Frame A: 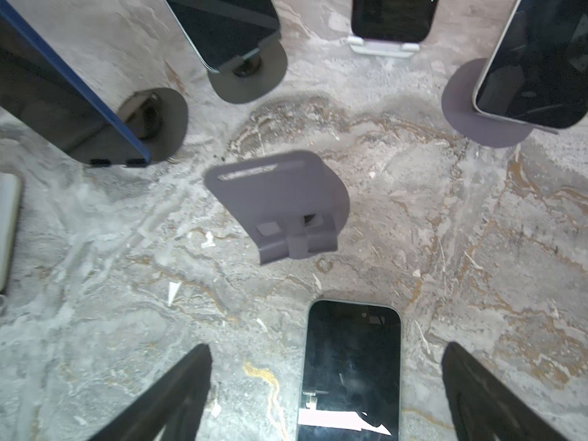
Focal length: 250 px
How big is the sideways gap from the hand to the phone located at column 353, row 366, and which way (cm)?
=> right: 2.2 cm
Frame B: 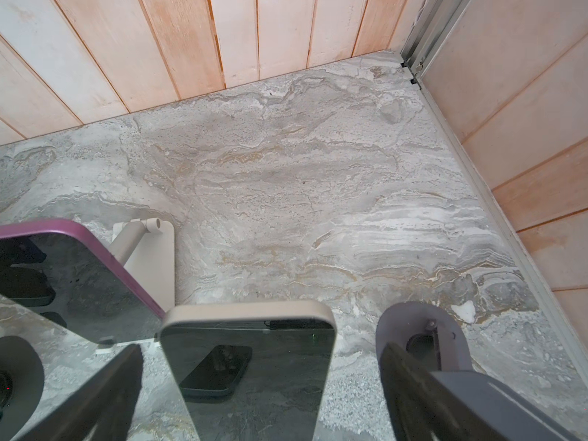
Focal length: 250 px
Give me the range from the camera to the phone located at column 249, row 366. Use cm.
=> 10.7 cm
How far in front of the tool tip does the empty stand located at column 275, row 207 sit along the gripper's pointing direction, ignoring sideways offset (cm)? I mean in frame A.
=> 6.8 cm
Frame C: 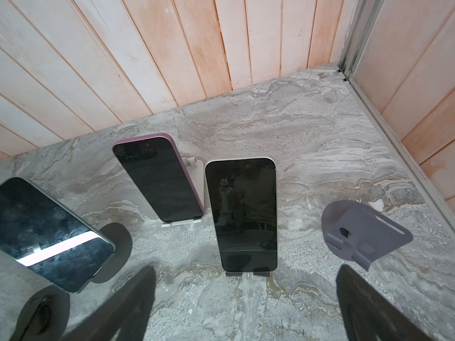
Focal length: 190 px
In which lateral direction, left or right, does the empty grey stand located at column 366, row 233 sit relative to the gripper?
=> right
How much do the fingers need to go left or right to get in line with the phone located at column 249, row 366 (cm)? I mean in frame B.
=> left: 0.3 cm
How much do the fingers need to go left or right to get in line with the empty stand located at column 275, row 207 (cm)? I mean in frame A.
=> left: 2.7 cm
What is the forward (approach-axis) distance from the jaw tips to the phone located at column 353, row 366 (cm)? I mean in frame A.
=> 5.2 cm
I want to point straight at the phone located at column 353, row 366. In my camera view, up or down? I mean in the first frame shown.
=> down
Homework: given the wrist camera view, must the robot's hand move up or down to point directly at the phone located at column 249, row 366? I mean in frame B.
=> down
